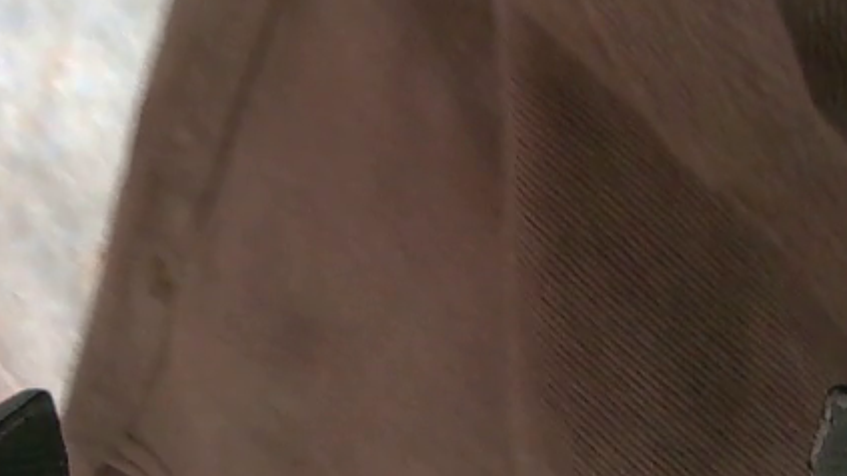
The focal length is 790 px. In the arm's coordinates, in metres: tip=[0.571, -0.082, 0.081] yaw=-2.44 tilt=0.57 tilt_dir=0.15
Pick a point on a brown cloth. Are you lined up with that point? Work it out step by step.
Brown cloth: pixel (591, 177)
Where the gripper would land: (544, 333)
Gap right in the picture ~ 0.006 m
Gap up in the picture ~ 0.025 m
Picture right, in the arm's axes = (cos(yaw), sin(yaw)) = (cos(-2.44), sin(-2.44)) = (-0.764, -0.645)
Picture up, in the arm's axes = (-sin(yaw), cos(yaw)) = (0.645, -0.764)
Move = gap right * picture right + gap up * picture up = 0.006 * (-0.764, -0.645) + 0.025 * (0.645, -0.764) = (0.012, -0.023) m
Target = tip + move = (0.571, -0.082) + (0.012, -0.023) = (0.583, -0.105) m
Distance to move = sqrt(0.012**2 + (-0.023)**2) = 0.026 m
Lined up (within 0.02 m)? 0.026 >= 0.02, so no
